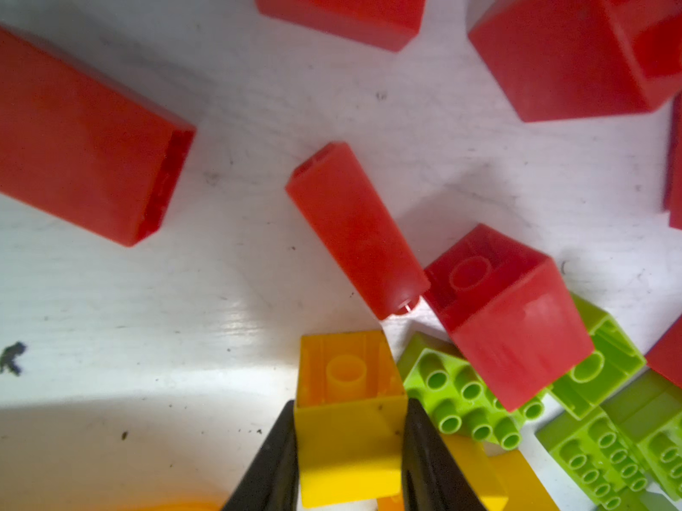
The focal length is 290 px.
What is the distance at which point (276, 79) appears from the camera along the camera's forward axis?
0.256 ft

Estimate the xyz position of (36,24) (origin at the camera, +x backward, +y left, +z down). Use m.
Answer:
(-0.071, 0.072, -0.052)

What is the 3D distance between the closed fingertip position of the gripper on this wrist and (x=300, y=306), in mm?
38

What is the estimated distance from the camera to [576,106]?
0.222 ft

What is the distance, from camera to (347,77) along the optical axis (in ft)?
0.261

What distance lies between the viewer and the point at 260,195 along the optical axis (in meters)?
0.088

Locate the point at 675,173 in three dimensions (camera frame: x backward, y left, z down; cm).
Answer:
(-9.5, -11.9, -2.7)

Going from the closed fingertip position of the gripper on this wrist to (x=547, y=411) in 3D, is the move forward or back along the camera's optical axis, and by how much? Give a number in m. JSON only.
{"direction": "forward", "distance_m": 0.040}

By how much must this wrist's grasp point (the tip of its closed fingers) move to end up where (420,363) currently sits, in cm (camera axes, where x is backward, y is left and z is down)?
(-1.1, -2.5, -1.1)

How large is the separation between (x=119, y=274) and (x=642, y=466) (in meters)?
0.246

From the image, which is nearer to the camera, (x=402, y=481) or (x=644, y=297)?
(x=402, y=481)

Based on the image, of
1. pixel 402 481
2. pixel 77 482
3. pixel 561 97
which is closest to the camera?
pixel 561 97

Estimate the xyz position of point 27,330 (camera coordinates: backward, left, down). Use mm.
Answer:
(-95, 98, 22)

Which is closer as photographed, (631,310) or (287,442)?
(287,442)

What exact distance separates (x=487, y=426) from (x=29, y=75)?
0.171 m

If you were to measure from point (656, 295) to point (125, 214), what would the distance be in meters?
0.199

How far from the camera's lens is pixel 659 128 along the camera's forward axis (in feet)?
0.306

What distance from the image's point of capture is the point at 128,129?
6.8 centimetres

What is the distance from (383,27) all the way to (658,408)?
188 mm

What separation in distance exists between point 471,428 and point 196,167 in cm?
13.3

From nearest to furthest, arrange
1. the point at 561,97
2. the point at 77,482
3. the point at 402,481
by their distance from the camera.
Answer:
the point at 561,97, the point at 402,481, the point at 77,482

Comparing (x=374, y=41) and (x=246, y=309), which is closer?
(x=374, y=41)

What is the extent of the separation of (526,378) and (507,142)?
0.228ft

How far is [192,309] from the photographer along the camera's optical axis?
3.85 inches

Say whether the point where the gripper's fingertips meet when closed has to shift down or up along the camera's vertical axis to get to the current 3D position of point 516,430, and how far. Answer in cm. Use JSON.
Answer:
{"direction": "down", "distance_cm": 1.9}

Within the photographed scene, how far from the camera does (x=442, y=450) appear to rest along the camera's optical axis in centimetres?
7.0

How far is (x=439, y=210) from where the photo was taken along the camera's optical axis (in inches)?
3.75
